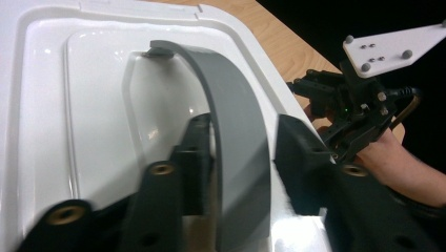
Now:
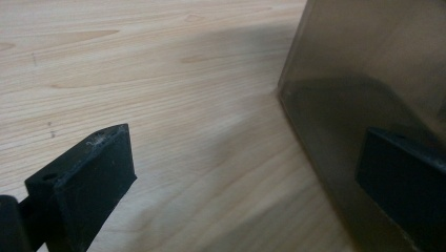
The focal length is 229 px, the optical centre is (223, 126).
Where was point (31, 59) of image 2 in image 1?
out of view
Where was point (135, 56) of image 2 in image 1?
out of view
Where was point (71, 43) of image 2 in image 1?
out of view
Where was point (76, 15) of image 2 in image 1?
out of view
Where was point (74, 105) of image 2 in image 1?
out of view
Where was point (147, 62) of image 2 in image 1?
out of view
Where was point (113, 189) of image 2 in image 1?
on the gripper
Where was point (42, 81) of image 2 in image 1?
out of view
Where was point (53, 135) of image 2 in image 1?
out of view
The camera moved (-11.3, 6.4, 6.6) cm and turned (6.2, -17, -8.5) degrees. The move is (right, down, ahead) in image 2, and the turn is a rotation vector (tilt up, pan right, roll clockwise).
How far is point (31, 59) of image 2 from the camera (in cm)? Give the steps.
Match in image 1: out of view, so can't triangulate
Estimated depth ≈ 16.0 cm
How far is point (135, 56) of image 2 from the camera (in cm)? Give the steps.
Match in image 1: out of view, so can't triangulate
Estimated depth ≈ 18.0 cm
